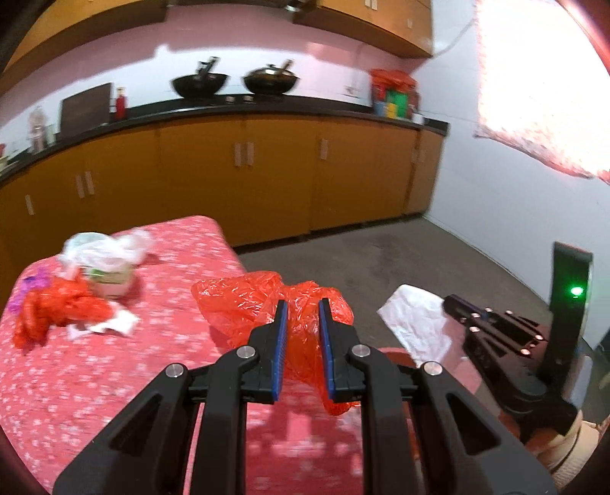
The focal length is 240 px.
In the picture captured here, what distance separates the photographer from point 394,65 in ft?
5.117

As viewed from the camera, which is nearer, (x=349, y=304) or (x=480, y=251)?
(x=349, y=304)

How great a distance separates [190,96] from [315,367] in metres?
1.290

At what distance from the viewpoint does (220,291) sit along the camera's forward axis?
6.76 inches

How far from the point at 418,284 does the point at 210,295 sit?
1157 millimetres

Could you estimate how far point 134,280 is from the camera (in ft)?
0.961

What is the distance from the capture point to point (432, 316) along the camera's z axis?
0.689 feet

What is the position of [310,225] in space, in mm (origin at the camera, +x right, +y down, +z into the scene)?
(36, -127, 1349)

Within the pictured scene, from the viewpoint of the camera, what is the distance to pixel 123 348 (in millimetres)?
192

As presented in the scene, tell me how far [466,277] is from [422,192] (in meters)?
0.793

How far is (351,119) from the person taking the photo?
110.1cm

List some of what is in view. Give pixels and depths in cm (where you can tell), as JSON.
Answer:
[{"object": "red floral cloth", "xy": [114, 373]}, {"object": "orange-red plastic bag", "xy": [248, 305], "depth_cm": 16.0}, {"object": "purple bag", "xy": [32, 284]}]

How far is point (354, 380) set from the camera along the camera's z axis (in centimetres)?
6.6

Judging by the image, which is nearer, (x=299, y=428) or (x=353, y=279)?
(x=299, y=428)

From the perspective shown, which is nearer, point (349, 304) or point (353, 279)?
point (349, 304)

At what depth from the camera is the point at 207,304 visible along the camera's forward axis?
17.0 centimetres

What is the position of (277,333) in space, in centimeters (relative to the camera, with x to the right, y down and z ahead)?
(-1.1, 3.5, 9.0)

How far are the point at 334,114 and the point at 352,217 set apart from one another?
2.167 ft
